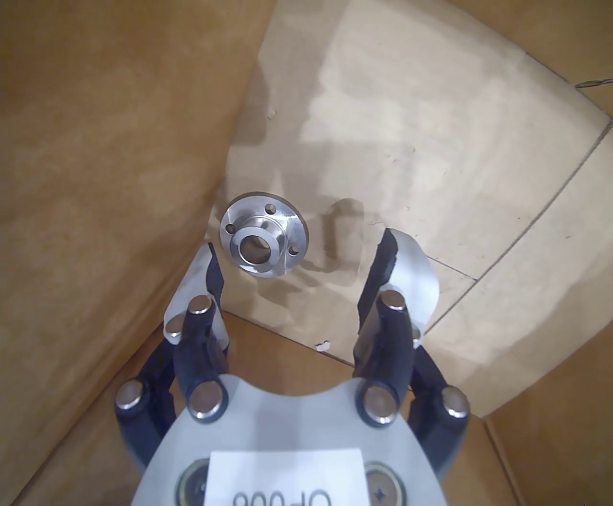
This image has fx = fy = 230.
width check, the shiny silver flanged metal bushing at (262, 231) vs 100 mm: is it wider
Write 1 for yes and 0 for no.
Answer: 0
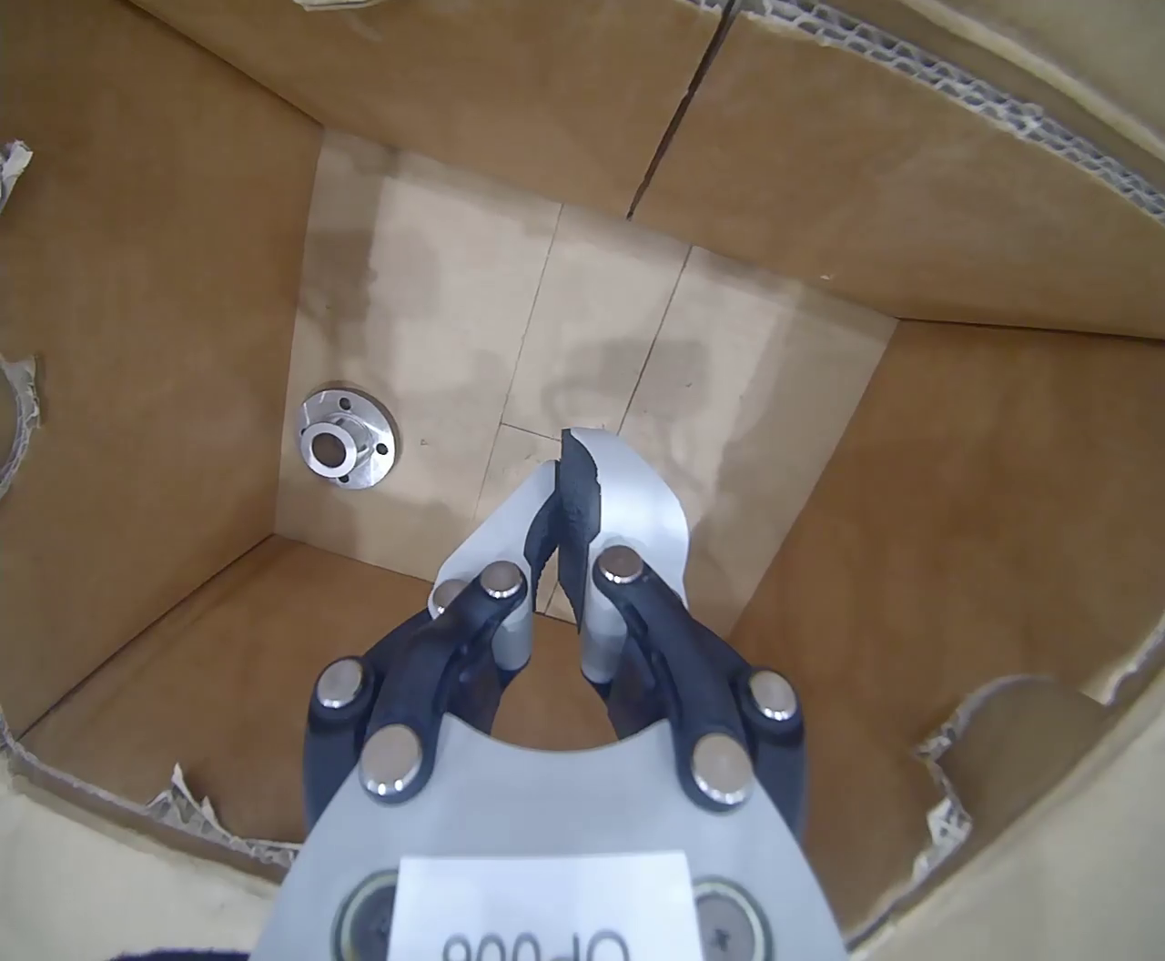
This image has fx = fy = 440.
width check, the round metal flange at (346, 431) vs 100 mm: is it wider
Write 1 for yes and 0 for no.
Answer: 0
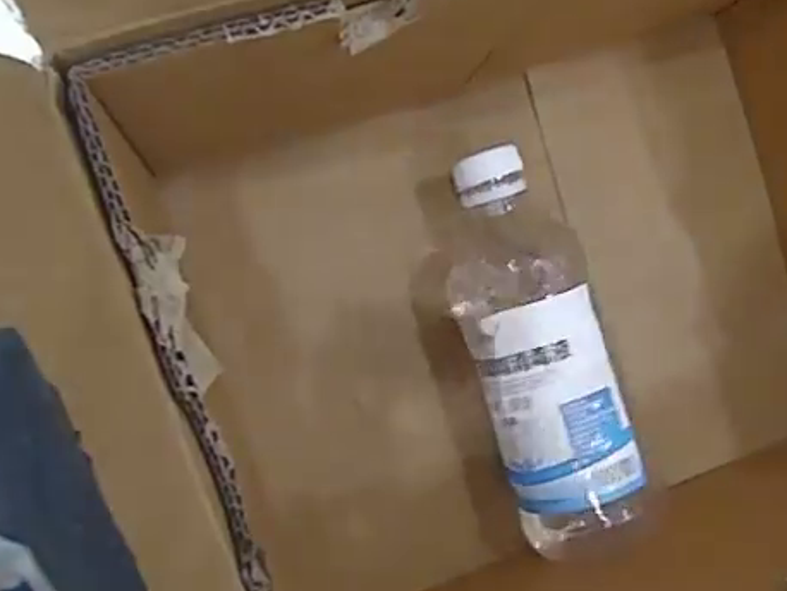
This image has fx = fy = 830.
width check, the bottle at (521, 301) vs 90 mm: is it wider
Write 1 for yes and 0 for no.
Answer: 0
